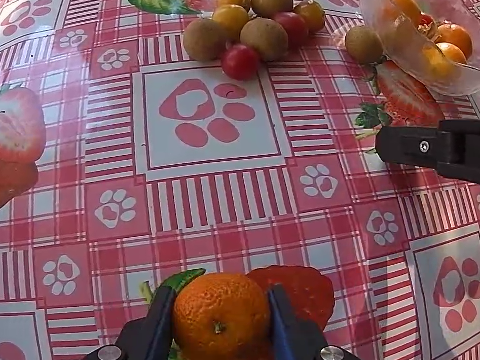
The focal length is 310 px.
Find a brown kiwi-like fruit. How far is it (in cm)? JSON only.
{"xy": [264, 35], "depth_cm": 14.9}
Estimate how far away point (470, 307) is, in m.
0.14
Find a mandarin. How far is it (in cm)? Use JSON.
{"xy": [219, 317], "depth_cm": 9.6}
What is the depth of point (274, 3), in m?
0.16
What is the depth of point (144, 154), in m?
0.15
